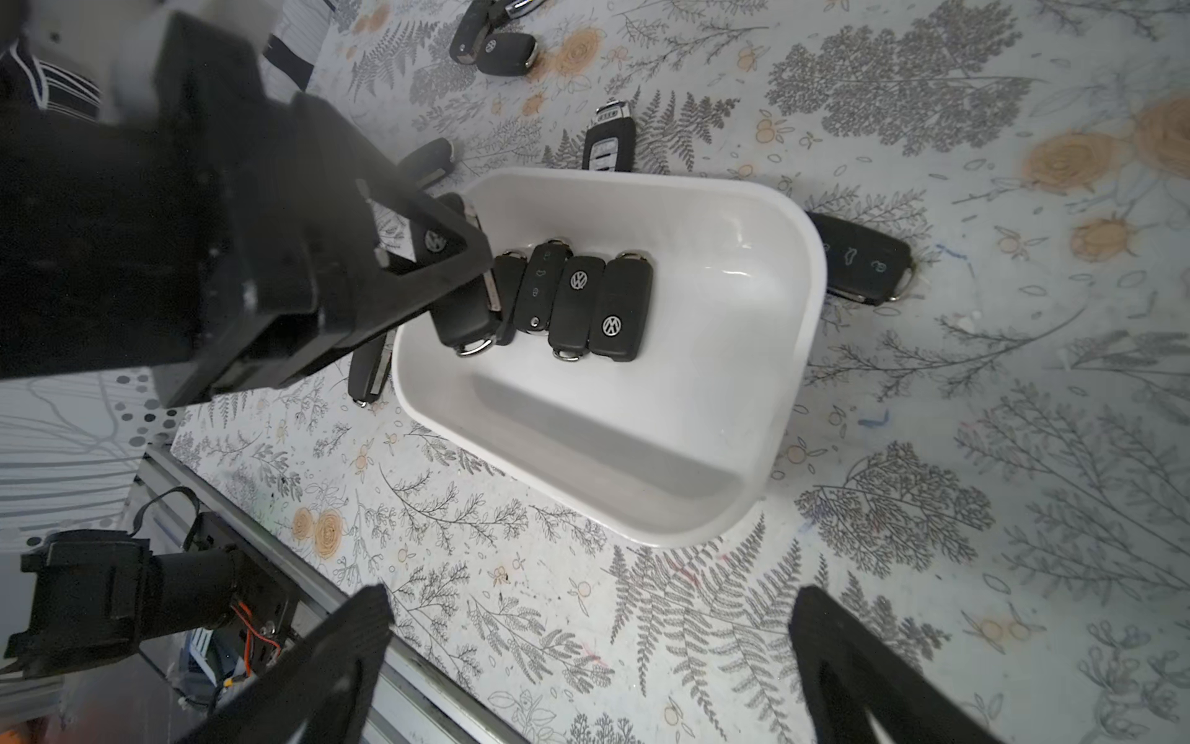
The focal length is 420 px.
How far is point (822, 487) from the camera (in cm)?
21.1
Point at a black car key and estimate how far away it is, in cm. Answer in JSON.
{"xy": [625, 287], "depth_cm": 26.8}
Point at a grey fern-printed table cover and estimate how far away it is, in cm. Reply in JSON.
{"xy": [977, 497], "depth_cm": 18.5}
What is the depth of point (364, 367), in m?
0.370
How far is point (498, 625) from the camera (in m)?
0.275
